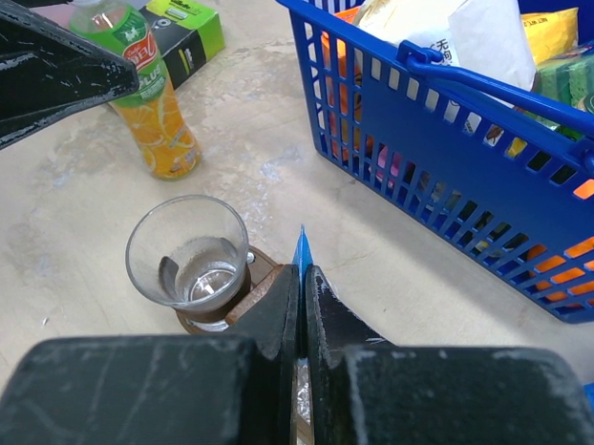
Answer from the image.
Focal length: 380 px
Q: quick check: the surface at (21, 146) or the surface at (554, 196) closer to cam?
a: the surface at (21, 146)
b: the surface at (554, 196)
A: b
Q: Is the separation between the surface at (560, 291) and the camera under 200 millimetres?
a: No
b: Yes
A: a
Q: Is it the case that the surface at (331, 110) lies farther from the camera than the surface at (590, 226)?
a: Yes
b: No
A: a
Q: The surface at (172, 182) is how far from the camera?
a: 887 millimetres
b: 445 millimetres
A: b
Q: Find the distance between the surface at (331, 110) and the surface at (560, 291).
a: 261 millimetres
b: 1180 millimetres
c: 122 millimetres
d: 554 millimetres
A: a
